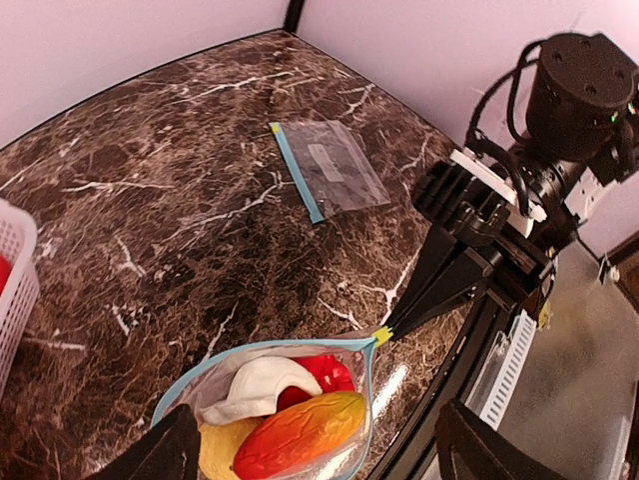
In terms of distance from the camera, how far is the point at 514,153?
20.3cm

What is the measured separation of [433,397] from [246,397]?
0.868 ft

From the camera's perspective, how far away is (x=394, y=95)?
30.56 inches

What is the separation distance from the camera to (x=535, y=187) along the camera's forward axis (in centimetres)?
18.4

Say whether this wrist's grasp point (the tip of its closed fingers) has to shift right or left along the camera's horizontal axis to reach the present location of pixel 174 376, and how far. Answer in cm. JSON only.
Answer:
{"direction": "left", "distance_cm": 14.6}

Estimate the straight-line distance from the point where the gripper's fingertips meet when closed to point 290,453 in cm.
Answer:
14.5

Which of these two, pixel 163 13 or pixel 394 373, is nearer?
pixel 394 373

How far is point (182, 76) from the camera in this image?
0.572 meters

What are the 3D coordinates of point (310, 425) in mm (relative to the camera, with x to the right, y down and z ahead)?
(-1, 128, 216)

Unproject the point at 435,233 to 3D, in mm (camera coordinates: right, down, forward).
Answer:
(76, -5, 200)

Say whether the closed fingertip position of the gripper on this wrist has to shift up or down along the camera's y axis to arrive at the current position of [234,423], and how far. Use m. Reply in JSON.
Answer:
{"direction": "down", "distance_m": 0.086}

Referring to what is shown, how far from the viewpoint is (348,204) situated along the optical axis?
48.3 centimetres

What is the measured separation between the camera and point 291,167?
50.8 centimetres

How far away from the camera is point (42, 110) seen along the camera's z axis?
446 mm

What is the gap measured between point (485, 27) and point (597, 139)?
0.578 meters

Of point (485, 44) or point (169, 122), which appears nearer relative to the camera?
point (169, 122)

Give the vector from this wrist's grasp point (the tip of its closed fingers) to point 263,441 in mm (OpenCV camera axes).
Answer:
(-36, 86, 119)

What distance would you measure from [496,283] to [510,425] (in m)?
0.320

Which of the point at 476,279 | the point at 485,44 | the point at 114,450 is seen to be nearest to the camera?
the point at 476,279

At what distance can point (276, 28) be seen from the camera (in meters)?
0.803

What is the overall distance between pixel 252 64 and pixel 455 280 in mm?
634

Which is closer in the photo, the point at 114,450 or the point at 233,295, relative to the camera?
the point at 114,450

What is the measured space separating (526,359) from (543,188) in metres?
0.377

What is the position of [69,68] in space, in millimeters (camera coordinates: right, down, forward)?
(-422, -301, 441)

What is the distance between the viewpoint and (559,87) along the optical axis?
13.1 cm

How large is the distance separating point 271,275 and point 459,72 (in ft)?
1.952

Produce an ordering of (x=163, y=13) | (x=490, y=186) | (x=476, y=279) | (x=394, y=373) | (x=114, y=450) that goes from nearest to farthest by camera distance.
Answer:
(x=490, y=186), (x=476, y=279), (x=114, y=450), (x=394, y=373), (x=163, y=13)
